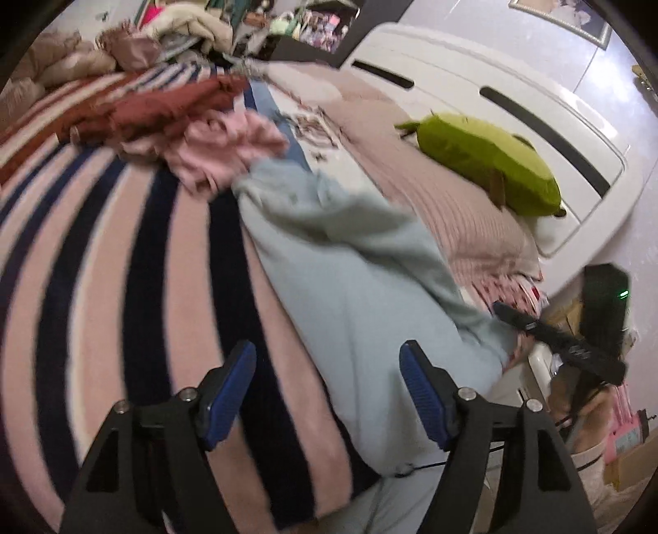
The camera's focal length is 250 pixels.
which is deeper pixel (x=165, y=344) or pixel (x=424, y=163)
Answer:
pixel (x=424, y=163)
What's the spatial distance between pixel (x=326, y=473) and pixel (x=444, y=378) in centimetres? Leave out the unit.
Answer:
9.9
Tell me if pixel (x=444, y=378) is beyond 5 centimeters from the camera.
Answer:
yep
